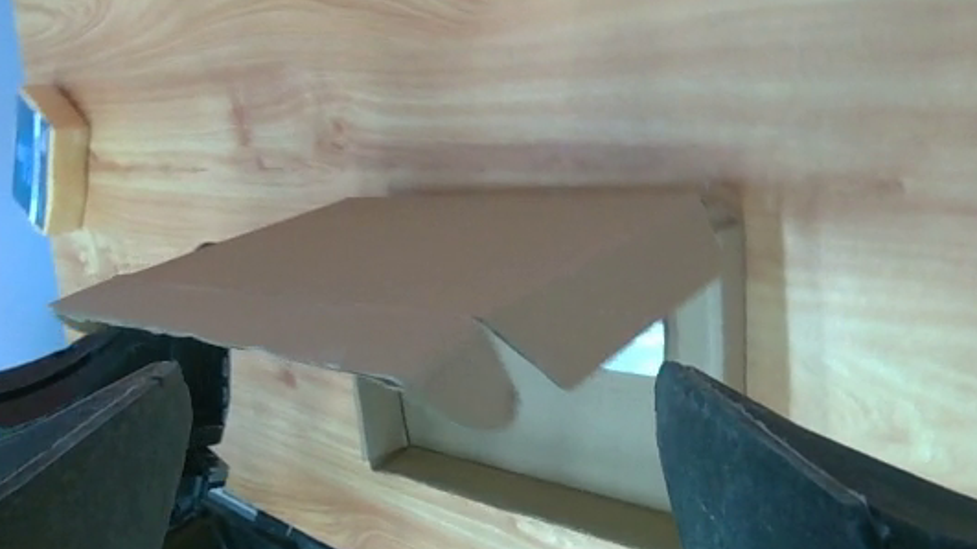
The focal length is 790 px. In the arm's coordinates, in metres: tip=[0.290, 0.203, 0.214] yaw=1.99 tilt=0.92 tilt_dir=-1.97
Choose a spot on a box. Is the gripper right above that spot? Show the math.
Box: pixel (475, 295)
Where the gripper would land: (775, 222)
Offset right in the image: about -0.026 m
Offset up in the image: about -0.002 m
Image right, in the arm's axes = (cos(yaw), sin(yaw)) = (cos(1.99), sin(1.99)) = (-0.407, 0.913)
Image up, in the arm's axes = (-sin(yaw), cos(yaw)) = (-0.913, -0.407)
Move = offset right * image right + offset up * image up = -0.026 * (-0.407, 0.913) + (-0.002) * (-0.913, -0.407) = (0.012, -0.023) m
Goal = tip + move = (0.290, 0.203) + (0.012, -0.023) = (0.302, 0.180) m
Distance to move = sqrt(0.012^2 + (-0.023)^2) = 0.026 m
Lined up (within 0.02 m)? 0.026 >= 0.02, so no
